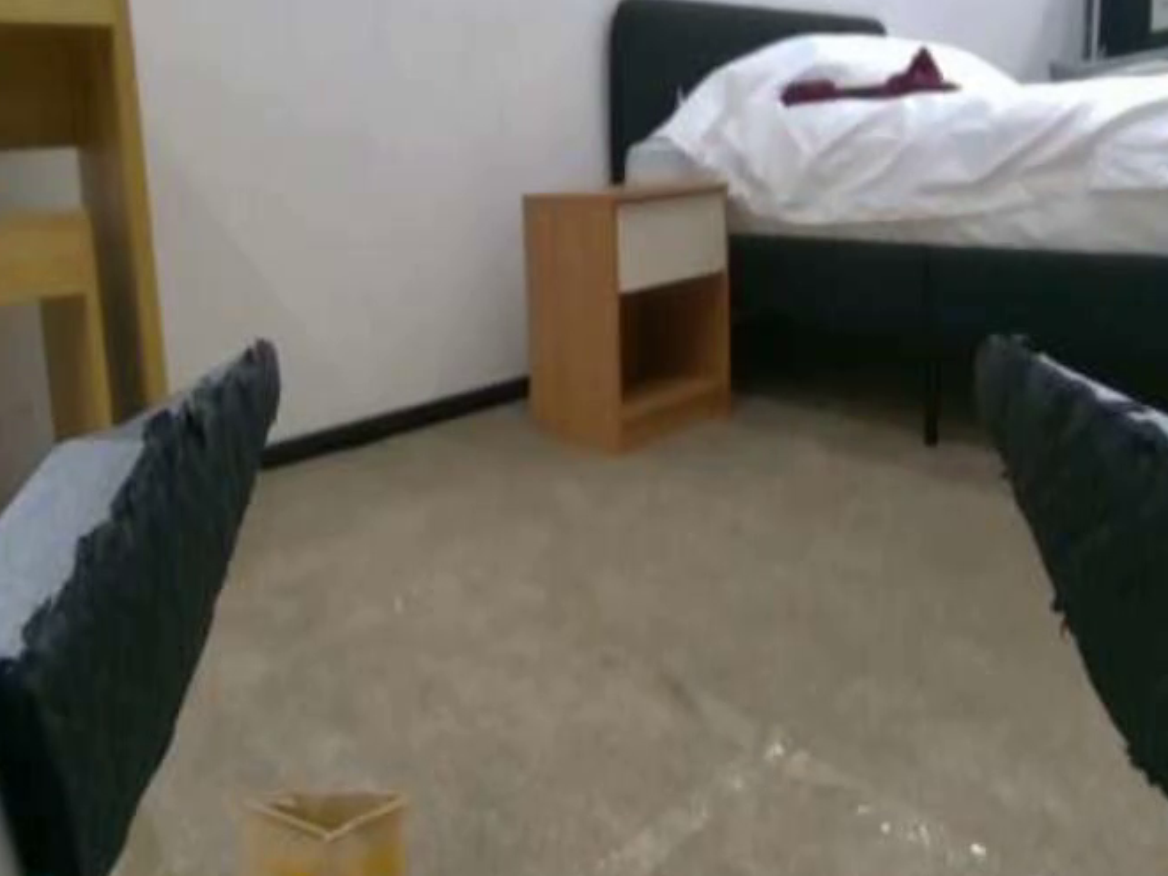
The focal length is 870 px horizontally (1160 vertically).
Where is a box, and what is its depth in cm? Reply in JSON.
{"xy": [321, 860], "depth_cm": 75.3}
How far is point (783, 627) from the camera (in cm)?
122.0
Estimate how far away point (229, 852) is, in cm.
88.1
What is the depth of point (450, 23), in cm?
220.3
